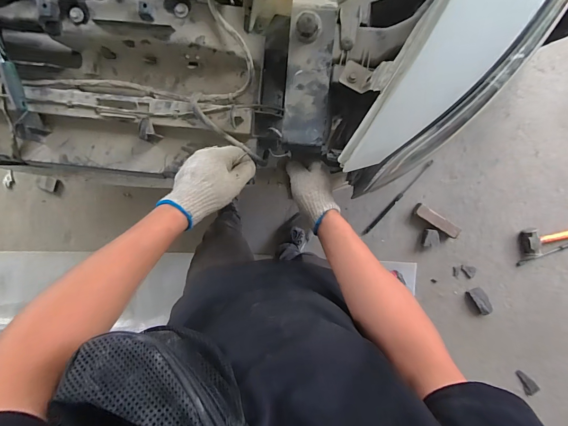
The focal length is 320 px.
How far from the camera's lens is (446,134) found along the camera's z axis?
48.5 centimetres

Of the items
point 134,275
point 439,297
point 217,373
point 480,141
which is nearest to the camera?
point 217,373

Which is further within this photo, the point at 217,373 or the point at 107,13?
the point at 107,13

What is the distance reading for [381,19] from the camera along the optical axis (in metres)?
0.531

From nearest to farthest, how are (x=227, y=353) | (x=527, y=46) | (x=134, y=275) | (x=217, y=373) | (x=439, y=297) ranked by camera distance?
1. (x=217, y=373)
2. (x=227, y=353)
3. (x=134, y=275)
4. (x=527, y=46)
5. (x=439, y=297)

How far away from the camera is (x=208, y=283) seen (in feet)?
1.798

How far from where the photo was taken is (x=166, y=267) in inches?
55.76

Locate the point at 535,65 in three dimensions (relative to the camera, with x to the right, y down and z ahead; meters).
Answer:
(0.980, -0.576, 1.261)

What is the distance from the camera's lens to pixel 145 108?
48.8 centimetres

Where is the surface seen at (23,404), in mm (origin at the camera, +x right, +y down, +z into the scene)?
(-200, 147, 248)

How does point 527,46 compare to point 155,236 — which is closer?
point 155,236

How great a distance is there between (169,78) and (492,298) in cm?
157.8

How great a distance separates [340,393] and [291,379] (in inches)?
1.69

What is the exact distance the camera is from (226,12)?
18.07 inches

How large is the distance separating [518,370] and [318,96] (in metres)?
1.651

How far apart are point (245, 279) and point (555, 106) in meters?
1.541

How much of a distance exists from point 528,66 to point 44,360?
1669 mm

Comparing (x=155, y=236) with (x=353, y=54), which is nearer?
(x=155, y=236)

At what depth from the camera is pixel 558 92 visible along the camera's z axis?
1319mm

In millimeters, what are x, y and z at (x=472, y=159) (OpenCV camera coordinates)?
(782, -223, 1346)

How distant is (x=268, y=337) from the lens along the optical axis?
325 millimetres

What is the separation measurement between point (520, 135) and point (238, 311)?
1.446m

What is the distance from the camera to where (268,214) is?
4.446 feet
